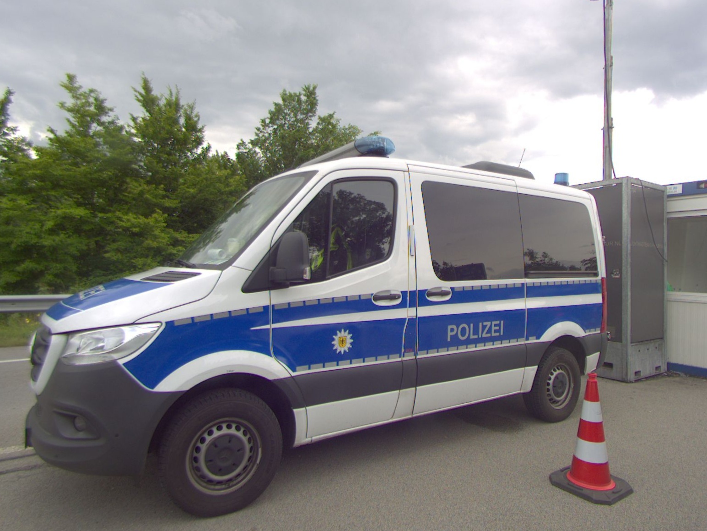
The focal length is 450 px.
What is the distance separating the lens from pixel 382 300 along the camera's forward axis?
328cm

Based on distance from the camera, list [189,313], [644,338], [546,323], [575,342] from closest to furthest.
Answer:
[189,313] < [546,323] < [575,342] < [644,338]

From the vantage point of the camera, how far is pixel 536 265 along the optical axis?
4209 mm

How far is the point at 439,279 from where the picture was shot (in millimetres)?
3540

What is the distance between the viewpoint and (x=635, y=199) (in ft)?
20.0

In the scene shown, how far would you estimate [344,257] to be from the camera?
4.46 meters

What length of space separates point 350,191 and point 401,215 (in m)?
1.63

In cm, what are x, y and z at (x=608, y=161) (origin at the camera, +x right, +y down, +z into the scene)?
(384, -151, 660)

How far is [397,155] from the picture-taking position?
11.3 feet

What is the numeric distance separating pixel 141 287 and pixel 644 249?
6547mm

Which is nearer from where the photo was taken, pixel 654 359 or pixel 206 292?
pixel 206 292

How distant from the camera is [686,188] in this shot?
21.2 feet

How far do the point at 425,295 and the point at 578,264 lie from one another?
81.9 inches

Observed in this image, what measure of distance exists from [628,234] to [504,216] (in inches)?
122

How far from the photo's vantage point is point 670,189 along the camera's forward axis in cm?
660

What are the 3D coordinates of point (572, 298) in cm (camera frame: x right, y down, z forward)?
(220, 32, 442)

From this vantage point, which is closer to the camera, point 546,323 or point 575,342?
point 546,323

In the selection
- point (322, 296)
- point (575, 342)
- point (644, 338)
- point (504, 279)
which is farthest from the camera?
point (644, 338)

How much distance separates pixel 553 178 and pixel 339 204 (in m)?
2.42

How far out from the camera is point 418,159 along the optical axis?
3.61 m

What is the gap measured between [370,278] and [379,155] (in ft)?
2.99

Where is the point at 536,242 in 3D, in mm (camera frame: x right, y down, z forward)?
(1752, -214, 4220)

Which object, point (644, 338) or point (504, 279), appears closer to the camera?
point (504, 279)
